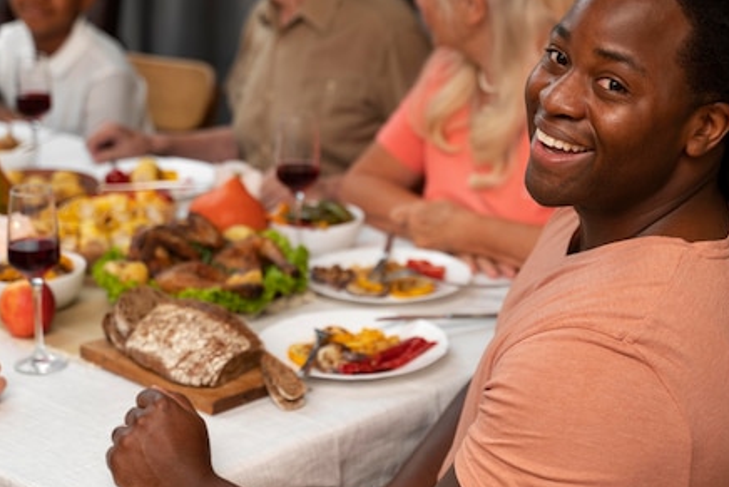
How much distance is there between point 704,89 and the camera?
1.28 m

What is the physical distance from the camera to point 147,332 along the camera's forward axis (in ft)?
5.72

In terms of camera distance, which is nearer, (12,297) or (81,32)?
(12,297)

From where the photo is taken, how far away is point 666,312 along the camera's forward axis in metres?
1.26

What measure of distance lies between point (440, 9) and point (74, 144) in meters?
1.07

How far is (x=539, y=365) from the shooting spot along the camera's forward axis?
4.11ft

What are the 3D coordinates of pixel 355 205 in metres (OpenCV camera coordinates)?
(-0.02, -0.08, 2.71)

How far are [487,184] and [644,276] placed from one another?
4.19ft

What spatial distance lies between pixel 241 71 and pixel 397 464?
2.12 meters

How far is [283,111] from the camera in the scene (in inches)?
132

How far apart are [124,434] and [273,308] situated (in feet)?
1.89

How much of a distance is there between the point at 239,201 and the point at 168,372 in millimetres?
647

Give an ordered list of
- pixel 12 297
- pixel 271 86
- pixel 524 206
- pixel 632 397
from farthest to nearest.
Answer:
pixel 271 86
pixel 524 206
pixel 12 297
pixel 632 397

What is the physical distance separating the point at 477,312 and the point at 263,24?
1735mm

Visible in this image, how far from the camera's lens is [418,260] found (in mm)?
2236

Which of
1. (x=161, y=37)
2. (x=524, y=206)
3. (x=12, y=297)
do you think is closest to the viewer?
(x=12, y=297)

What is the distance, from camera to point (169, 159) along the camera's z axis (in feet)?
9.61

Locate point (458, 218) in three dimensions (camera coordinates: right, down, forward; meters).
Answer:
(0.17, -0.04, 2.31)

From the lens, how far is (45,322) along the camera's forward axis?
191 cm

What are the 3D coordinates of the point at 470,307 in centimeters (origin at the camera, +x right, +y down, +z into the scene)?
(17, 10, 207)

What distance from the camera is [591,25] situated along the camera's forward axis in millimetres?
1306

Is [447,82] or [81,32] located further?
[81,32]

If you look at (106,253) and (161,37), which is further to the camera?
(161,37)
